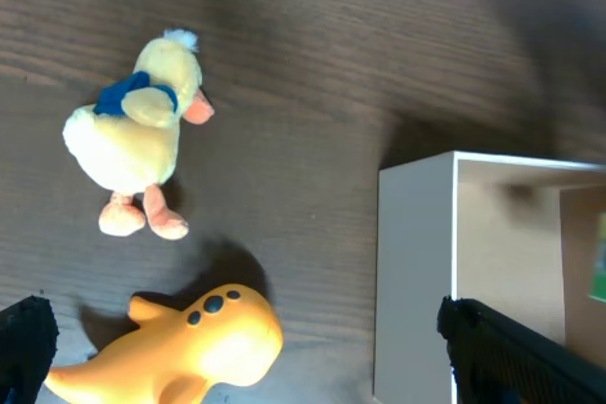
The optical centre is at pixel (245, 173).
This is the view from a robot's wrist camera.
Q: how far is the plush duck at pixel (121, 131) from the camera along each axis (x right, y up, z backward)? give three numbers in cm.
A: (-7.9, 2.7, -26.6)
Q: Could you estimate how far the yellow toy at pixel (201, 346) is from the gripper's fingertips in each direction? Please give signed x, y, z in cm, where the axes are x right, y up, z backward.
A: (-2.7, -7.4, -16.6)
